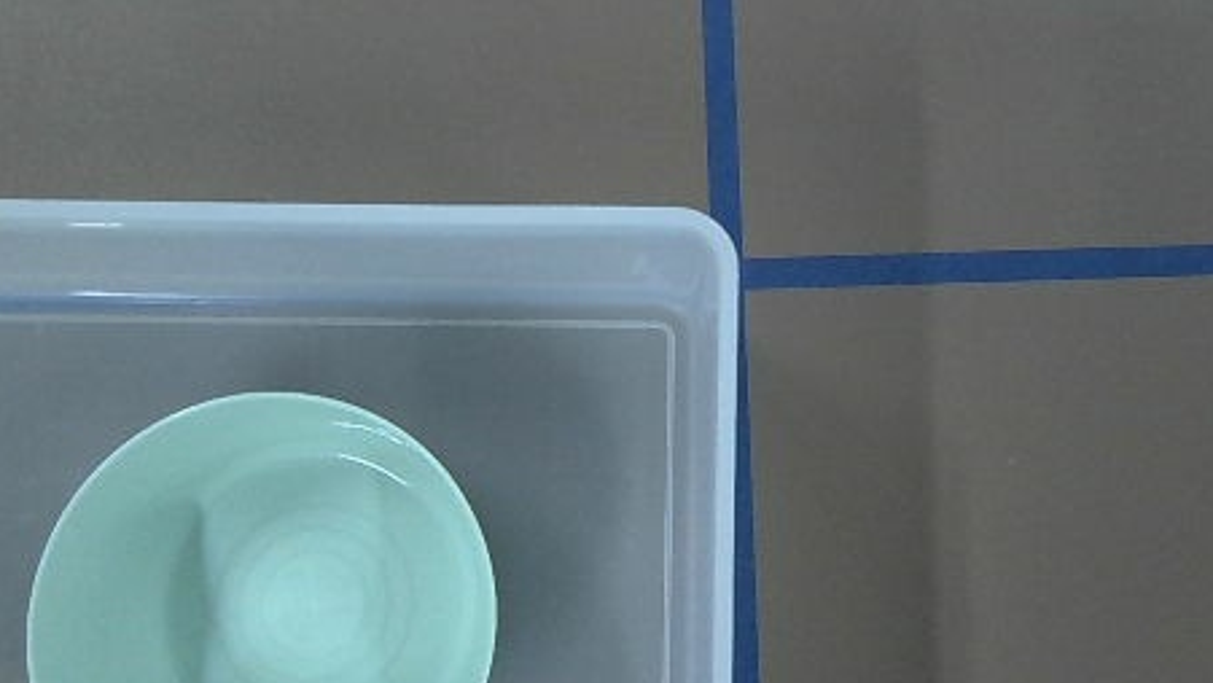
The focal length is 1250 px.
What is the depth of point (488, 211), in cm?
29.2
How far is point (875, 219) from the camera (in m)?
0.39
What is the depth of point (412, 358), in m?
0.38
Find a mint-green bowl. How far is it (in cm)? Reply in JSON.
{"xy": [262, 603], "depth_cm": 36.5}
